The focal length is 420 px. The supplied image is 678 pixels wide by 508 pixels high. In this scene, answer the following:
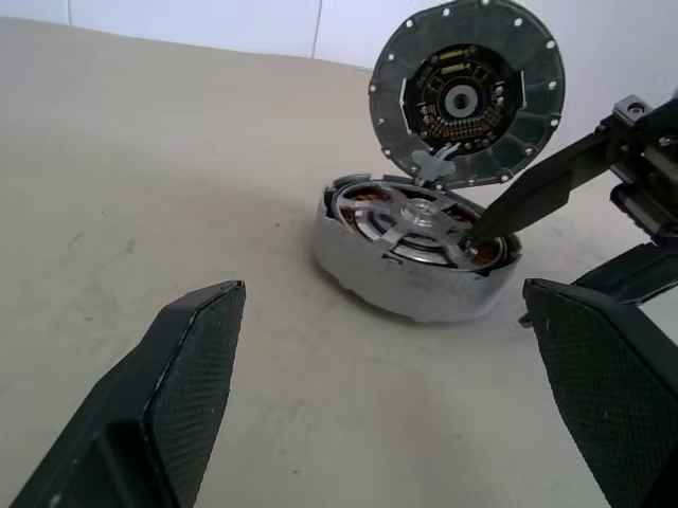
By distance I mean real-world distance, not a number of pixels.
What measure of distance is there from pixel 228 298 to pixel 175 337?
0.024 meters

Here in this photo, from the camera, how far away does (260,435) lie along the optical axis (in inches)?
5.01

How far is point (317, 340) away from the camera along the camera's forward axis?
16.7 centimetres

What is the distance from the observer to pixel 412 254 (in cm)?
17.8

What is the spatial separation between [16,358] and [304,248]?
0.128 meters

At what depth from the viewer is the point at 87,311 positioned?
0.506 feet

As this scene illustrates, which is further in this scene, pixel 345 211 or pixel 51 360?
pixel 345 211

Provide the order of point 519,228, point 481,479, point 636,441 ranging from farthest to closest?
1. point 519,228
2. point 481,479
3. point 636,441

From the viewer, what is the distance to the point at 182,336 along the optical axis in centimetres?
6.7

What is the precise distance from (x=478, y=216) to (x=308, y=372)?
11.2 centimetres

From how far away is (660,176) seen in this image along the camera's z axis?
5.99 inches

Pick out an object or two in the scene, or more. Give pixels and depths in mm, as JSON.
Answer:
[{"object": "round lid", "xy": [466, 95], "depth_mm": 179}, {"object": "motor housing", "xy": [408, 277], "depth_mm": 177}]

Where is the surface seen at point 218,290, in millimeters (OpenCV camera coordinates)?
(-26, 7, 90)

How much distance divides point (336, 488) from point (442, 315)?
9.1 centimetres

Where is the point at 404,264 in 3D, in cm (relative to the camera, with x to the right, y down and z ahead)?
(2.6, 0.3, 17.5)

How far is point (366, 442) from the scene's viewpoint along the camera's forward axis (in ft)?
0.442

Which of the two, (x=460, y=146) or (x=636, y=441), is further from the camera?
(x=460, y=146)

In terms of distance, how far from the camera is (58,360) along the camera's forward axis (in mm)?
134
